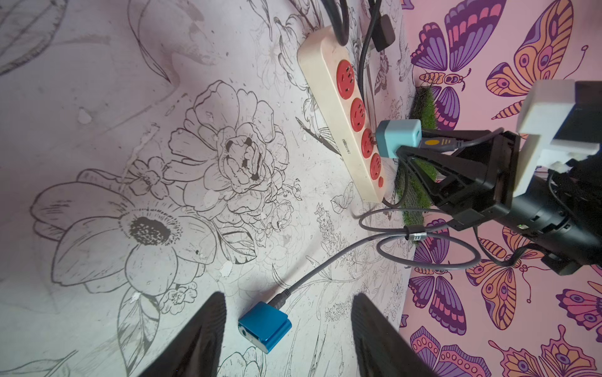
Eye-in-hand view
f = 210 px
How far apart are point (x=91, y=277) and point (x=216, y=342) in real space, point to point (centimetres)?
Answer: 8.2
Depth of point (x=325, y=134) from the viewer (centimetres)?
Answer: 26.1
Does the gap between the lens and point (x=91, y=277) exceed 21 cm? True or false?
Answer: False
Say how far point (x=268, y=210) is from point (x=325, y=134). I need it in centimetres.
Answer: 11.9
